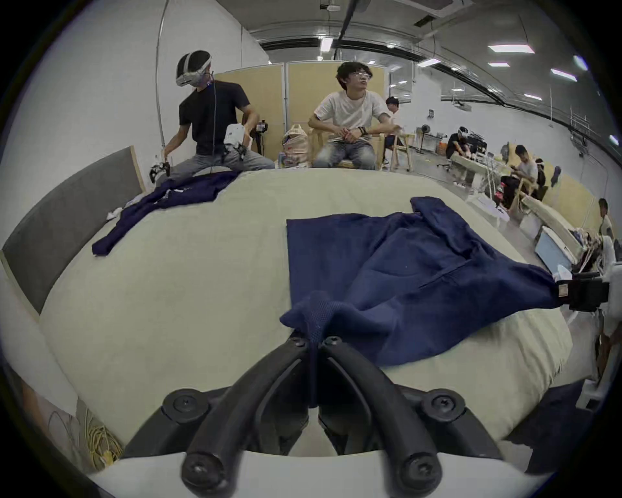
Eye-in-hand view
how far is pixel (338, 372) from pixel (328, 243) in real life
In metres, please. Just the number. 0.310
How far into the scene is pixel (246, 335), counting from the camera in metres? Just the number. 0.242
How far back from the lens is pixel (328, 243) in metres? Just the number. 0.372
Could you estimate how far pixel (387, 210) is from the camera in metres? Just the number. 0.545
Estimate the distance that separates pixel (408, 161) and pixel (246, 335). In metres, please. Just the number. 3.532
Please tell me the depth of pixel (408, 161) as seen from the camera. In metres, please. Just the number. 2.734
